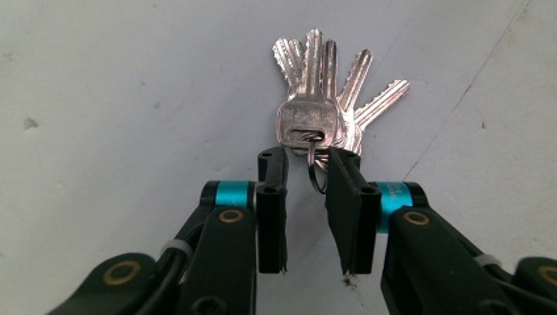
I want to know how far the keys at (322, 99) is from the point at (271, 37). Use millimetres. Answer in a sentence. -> The straight-line distance between the keys at (322, 99) and the point at (271, 37) is 36 mm.
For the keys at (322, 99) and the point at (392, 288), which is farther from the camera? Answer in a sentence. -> Ranking the keys at (322, 99) and the point at (392, 288) by depth, the farther comes out as the keys at (322, 99).
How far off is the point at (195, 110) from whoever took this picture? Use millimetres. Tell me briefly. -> The point at (195, 110) is at a depth of 125 mm.
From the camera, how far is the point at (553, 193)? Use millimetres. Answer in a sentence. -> The point at (553, 193) appears at a camera distance of 116 mm.
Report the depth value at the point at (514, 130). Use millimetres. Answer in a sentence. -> The camera is separated from the point at (514, 130) by 119 mm.
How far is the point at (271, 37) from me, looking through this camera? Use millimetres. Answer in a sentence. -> Along the camera's viewing axis, the point at (271, 37) is 126 mm out.
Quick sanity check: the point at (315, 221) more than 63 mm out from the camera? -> yes
